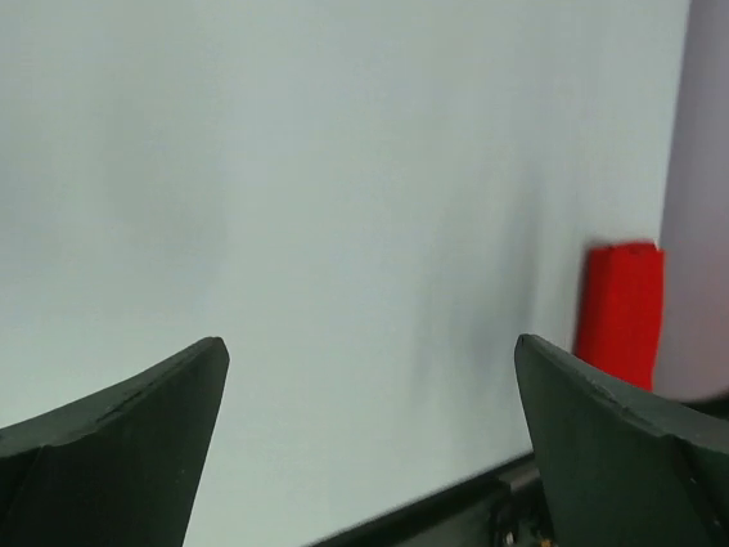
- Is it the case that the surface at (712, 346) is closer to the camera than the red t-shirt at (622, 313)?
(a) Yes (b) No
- (b) No
